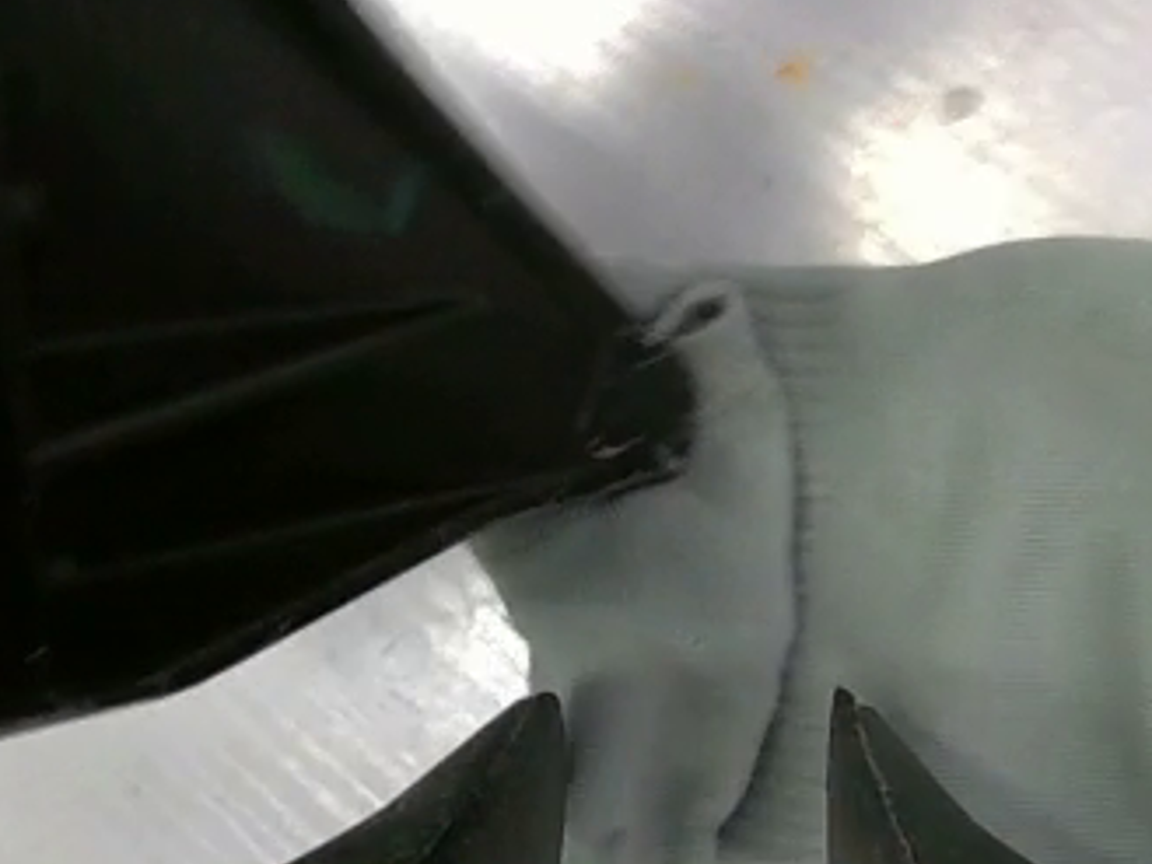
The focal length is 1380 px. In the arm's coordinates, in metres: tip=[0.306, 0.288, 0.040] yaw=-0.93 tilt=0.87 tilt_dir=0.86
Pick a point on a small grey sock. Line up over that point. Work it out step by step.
Small grey sock: at (1150, 522)
Going straight down, the gripper lands at: (738, 712)
Gap right in the picture: about 0.049 m
Gap up in the picture: about 0.024 m
Picture right, in the arm's axes = (cos(yaw), sin(yaw)) = (cos(-0.93), sin(-0.93)) = (0.598, -0.802)
Picture up, in the arm's axes = (-sin(yaw), cos(yaw)) = (0.802, 0.598)
Move = gap right * picture right + gap up * picture up = 0.049 * (0.598, -0.802) + 0.024 * (0.802, 0.598) = (0.049, -0.025) m
New position = tip + move = (0.306, 0.288) + (0.049, -0.025) = (0.355, 0.263) m
Distance to move = sqrt(0.049^2 + (-0.025)^2) = 0.055 m
Lined up already (within 0.02 m)? 0.055 >= 0.02, so no
